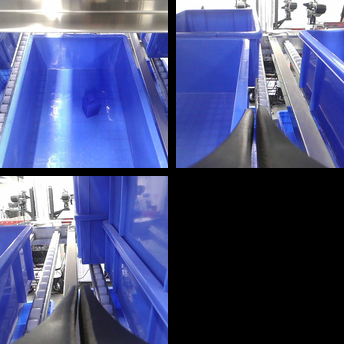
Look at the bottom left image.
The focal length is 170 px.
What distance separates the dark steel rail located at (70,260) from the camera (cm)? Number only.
60.9
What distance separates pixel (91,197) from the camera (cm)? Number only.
50.4
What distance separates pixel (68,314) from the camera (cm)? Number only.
8.0
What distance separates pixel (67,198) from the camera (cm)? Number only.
213.0
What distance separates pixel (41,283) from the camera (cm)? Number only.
52.9
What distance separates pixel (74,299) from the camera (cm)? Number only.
9.6
